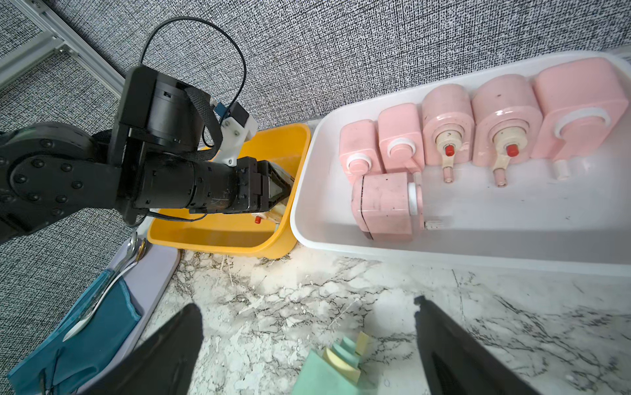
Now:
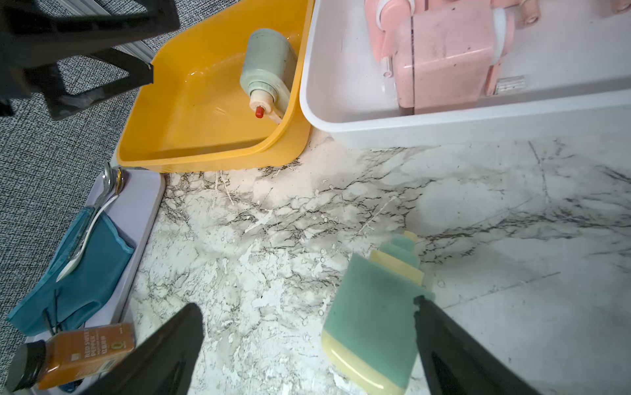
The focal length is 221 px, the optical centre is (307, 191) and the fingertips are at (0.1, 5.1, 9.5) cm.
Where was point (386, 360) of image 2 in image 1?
out of view
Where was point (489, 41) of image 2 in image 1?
[405, 205]
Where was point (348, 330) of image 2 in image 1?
out of view
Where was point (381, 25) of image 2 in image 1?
[349, 171]
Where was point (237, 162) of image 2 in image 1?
[240, 253]
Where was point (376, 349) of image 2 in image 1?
out of view
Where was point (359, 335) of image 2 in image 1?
out of view
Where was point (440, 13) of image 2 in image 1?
[379, 180]
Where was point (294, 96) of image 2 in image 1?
[286, 215]
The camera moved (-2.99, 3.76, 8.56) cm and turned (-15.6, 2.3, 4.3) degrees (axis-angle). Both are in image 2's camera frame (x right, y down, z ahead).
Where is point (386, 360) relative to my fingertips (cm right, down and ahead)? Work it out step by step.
In image 1: out of view, so can't triangulate
Depth ≈ 12.4 cm
Right of the camera ≈ 4.5 cm
Down from the camera ≈ 8.9 cm
Offset = (right, down, depth) - fingertips = (4.5, 8.9, 12.4) - (0.1, 5.1, 9.5) = (4.4, 3.8, 2.9) cm
Between the fingers? no
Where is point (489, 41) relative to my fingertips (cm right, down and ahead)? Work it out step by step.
In image 1: (405, 205)
Lens distortion: small, but non-square pixels can throw off triangulation
Depth ≈ 15.1 cm
Right of the camera ≈ 12.6 cm
Down from the camera ≈ -9.6 cm
Offset = (right, down, depth) - fingertips = (12.6, -9.6, 15.1) - (0.1, 5.1, 9.5) = (12.5, -14.7, 5.6) cm
Between the fingers? no
